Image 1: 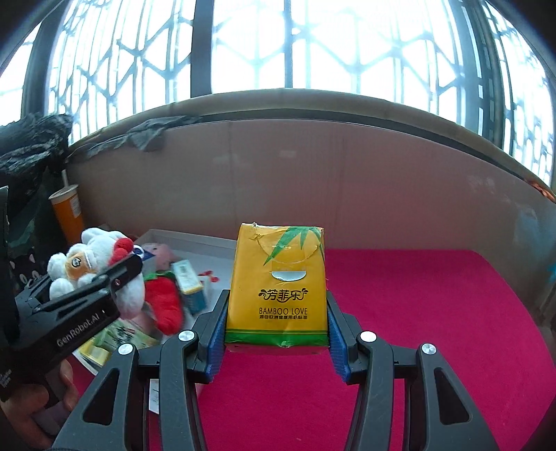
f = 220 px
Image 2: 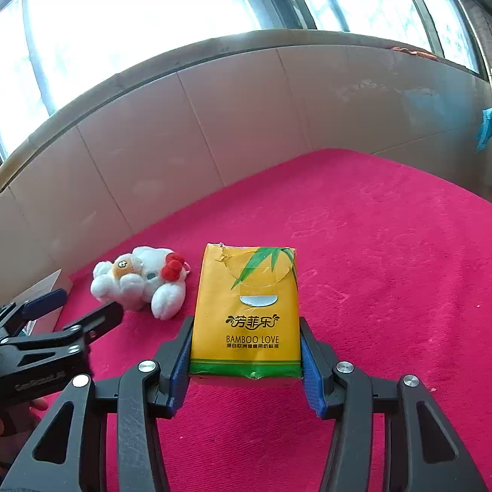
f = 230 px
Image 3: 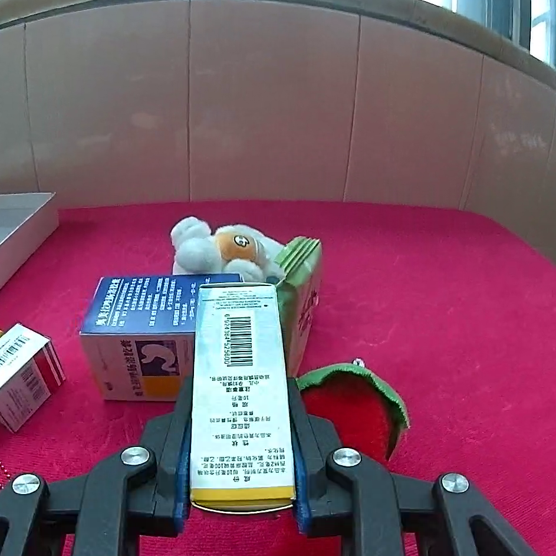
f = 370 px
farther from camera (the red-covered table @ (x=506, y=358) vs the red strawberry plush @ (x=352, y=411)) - the red-covered table
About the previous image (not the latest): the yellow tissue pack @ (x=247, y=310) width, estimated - 0.05 m
